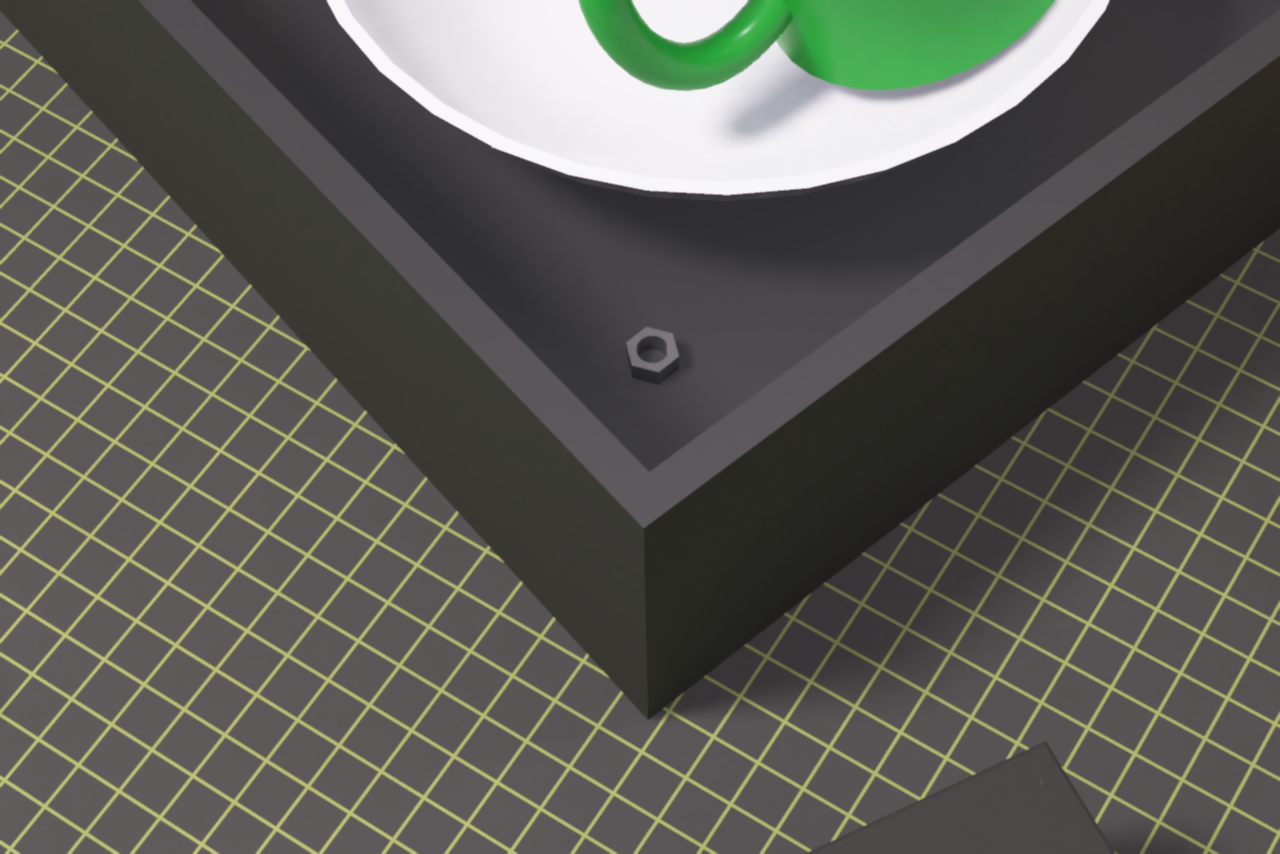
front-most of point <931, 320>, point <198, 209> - point <931, 320>
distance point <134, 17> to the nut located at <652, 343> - 0.119 m
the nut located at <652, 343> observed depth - 0.468 m
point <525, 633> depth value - 0.441 m
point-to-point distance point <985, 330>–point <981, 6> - 0.088 m
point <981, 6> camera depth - 0.466 m
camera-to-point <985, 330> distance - 0.410 m
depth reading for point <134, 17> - 0.434 m
